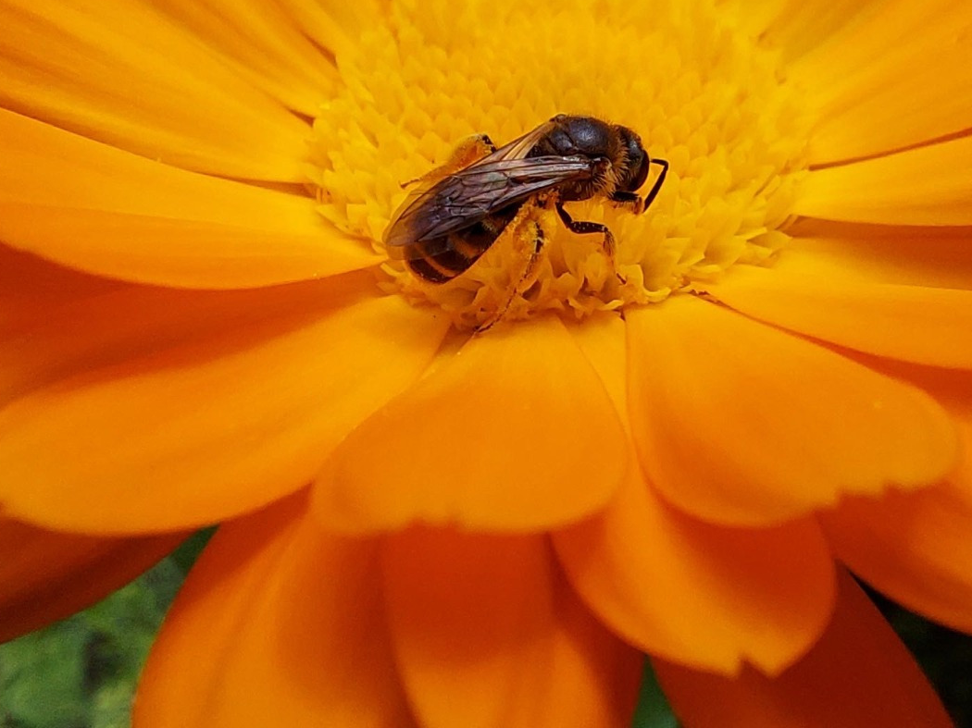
Prompt: depth from camera for the bee
Give it in millimetres.
Response: 52 mm

Prompt: Give me the direct distance from the bee at (518, 193) to the yellow disc floret at (567, 67). Give it in millimetres.
Response: 10 mm

Prompt: Depth of the yellow disc floret from the viewer, in millimetres?
Response: 61 mm

